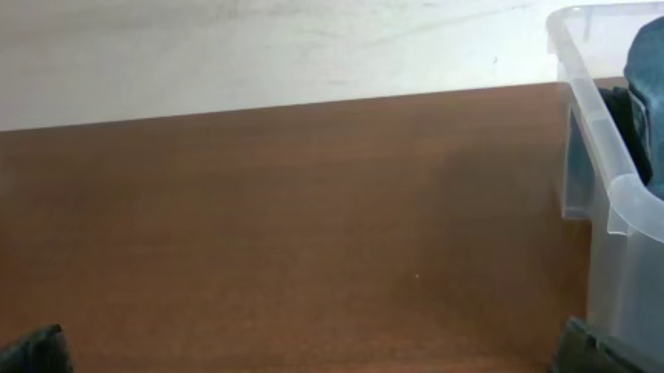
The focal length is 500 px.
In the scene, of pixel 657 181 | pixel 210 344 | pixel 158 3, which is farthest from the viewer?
pixel 158 3

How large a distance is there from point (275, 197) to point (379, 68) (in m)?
0.237

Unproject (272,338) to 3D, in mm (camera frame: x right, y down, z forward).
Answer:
(-39, 97, 322)

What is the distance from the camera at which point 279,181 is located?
1.587 ft

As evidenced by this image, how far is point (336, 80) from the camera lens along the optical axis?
61.6cm

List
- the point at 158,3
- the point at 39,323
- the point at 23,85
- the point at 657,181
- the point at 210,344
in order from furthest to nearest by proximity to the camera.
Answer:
1. the point at 23,85
2. the point at 158,3
3. the point at 39,323
4. the point at 210,344
5. the point at 657,181

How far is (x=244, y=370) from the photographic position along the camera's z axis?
0.996ft

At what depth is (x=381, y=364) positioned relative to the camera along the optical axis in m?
0.297

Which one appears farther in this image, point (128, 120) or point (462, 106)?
point (128, 120)

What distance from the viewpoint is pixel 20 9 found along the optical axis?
580 millimetres

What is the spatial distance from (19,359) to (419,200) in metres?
0.376

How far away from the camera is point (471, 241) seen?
0.379m

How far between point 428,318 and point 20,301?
307 millimetres

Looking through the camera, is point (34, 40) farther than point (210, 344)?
Yes

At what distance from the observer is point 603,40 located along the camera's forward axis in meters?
0.375

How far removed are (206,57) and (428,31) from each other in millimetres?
270

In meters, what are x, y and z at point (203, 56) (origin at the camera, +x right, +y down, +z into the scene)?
(-0.159, -0.160, 0.604)

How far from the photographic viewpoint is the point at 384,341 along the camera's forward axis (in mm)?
310

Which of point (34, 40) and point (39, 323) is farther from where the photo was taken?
point (34, 40)

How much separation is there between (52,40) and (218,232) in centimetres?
37.5

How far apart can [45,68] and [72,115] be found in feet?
0.228

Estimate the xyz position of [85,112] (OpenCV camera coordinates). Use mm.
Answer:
(-331, -99, 653)

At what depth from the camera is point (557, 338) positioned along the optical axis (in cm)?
29.8
